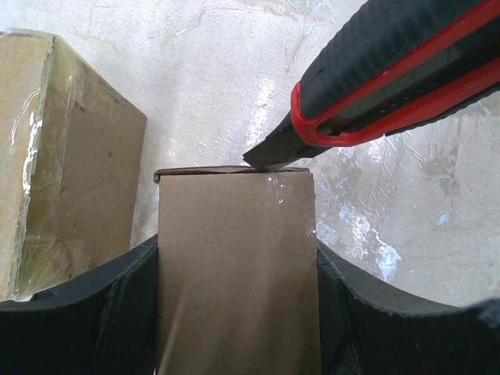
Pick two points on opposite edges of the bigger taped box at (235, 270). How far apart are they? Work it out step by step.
Actual size: about 5.8 cm
Opposite edges: (159, 271), (315, 270)
Size in the image = sqrt((315 - 159)^2 + (271 - 270)^2) = 156 px
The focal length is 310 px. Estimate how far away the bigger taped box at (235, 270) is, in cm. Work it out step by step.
Depth = focal length * actual size / size in the image = 310 * 5.8 / 156 = 11.5 cm
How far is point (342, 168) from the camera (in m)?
0.215
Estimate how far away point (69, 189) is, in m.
0.149
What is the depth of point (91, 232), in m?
0.170
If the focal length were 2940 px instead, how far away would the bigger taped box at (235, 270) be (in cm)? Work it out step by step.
Depth = focal length * actual size / size in the image = 2940 * 5.8 / 156 = 109.3 cm
